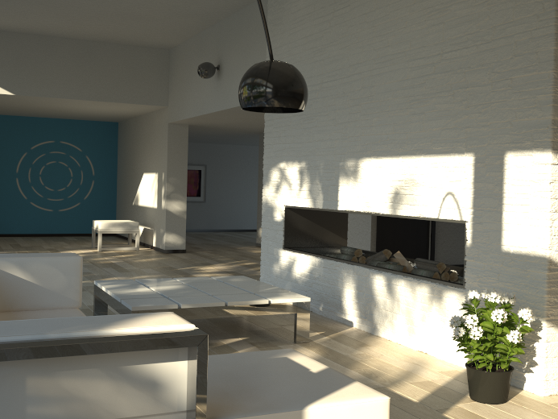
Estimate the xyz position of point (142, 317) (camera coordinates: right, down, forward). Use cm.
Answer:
(-42, 33, 219)

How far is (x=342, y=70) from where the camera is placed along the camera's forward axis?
565cm

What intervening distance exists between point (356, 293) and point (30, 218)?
9.37 m

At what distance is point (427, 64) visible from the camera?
15.2 ft

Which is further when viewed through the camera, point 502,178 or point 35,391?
point 502,178

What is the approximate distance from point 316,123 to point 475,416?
3.25 metres

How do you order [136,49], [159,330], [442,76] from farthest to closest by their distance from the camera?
1. [136,49]
2. [442,76]
3. [159,330]

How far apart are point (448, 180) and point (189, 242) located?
28.9 ft

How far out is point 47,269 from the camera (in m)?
3.82

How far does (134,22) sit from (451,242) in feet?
16.5

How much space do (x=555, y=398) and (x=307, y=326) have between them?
1.73 m

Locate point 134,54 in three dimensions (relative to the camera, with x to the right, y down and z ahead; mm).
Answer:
(-2114, -2264, 10449)

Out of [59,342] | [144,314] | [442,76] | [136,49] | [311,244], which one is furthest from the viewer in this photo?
[136,49]

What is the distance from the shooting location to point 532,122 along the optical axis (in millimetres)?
3794

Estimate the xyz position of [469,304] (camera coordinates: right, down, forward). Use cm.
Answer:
(99, 50, 370)

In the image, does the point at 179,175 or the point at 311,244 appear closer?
the point at 311,244

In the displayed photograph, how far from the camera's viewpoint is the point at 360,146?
17.7 feet

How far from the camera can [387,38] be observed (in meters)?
5.06

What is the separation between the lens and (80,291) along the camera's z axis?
391 centimetres

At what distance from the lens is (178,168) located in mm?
10807

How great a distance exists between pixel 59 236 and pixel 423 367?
34.4 ft

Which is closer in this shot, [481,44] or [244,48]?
[481,44]

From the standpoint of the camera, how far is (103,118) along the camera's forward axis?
13145 mm
